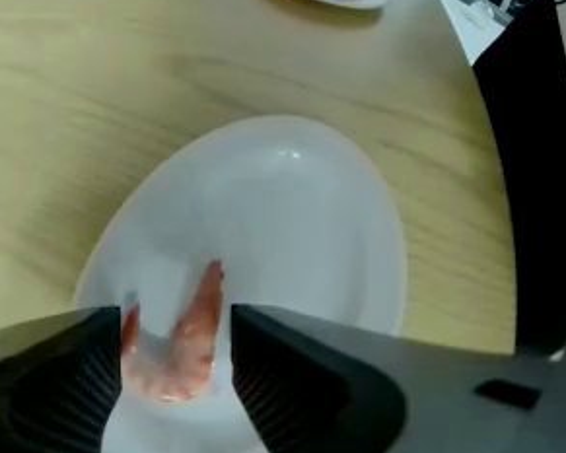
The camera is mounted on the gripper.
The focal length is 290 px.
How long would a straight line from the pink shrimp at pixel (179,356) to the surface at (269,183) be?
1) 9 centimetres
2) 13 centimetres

1

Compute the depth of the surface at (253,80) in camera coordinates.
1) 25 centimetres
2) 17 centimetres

2

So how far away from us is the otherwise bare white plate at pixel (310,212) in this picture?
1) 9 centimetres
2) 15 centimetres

2

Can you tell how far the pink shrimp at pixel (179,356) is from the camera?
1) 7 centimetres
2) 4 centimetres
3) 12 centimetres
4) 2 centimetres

3

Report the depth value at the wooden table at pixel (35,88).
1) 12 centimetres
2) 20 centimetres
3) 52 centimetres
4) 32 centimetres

1

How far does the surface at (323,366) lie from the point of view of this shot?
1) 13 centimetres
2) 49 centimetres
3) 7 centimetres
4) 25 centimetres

3

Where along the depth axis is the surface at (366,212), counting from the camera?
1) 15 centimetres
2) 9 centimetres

1

